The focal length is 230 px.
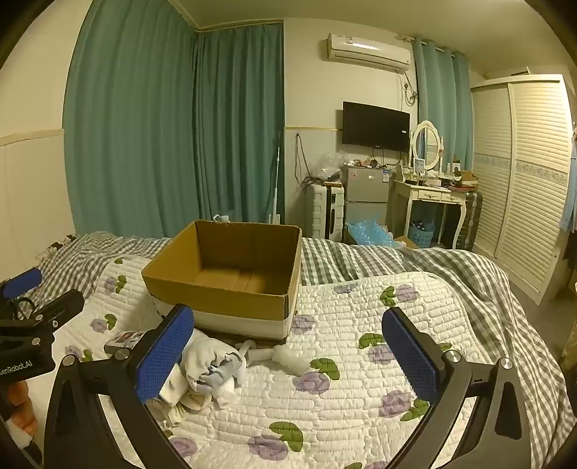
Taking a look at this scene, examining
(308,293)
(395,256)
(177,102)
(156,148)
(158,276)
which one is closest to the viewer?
(158,276)

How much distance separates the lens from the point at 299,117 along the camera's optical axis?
1.844 m

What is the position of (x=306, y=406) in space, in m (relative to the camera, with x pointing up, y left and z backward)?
(-0.197, -0.020, -0.201)

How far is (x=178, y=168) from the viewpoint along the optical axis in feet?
5.367

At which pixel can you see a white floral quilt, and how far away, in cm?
(362, 398), 20.4 cm

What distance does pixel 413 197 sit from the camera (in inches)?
65.24

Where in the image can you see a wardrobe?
[527, 179]

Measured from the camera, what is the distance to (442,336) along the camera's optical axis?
249 millimetres

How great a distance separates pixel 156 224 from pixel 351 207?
1.470 m

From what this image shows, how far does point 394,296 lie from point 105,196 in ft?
4.141

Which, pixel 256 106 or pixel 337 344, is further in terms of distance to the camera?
pixel 256 106

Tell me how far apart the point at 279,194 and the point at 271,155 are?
37.8cm

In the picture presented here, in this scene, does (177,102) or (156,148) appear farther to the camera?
(177,102)

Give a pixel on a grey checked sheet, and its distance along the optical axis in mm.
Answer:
(454, 274), 336 mm

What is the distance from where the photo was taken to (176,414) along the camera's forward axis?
0.577ft

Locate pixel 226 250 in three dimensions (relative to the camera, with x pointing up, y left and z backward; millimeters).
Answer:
(-29, 117, -415)

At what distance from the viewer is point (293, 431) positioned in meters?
0.173

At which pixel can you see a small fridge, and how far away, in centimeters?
(366, 193), 170.1 centimeters

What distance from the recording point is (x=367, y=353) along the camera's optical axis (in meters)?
0.264

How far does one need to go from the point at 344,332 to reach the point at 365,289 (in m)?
0.093

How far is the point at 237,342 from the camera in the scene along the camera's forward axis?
0.289 metres

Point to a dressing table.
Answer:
(432, 197)
